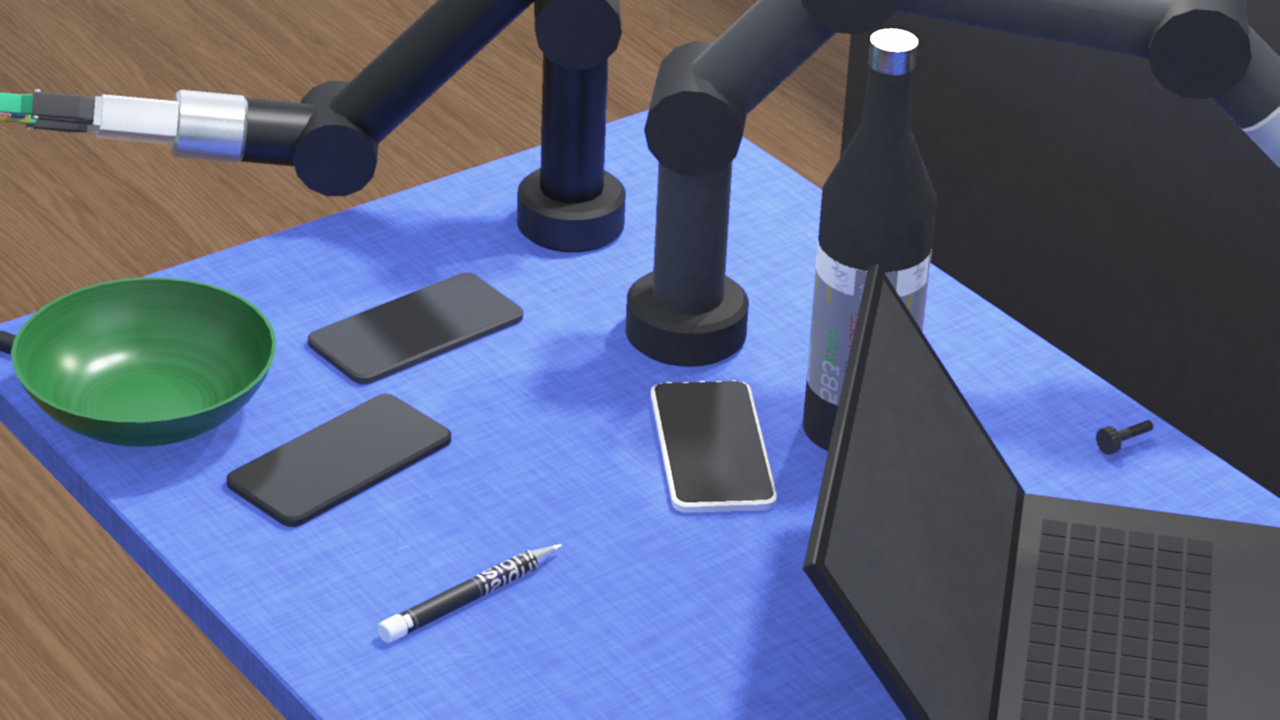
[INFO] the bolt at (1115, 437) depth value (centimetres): 207
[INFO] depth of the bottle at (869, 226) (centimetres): 196
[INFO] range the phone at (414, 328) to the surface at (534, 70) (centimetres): 180
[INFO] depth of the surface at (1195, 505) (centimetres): 204
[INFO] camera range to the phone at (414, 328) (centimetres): 216
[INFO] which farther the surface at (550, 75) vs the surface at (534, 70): surface at (534, 70)
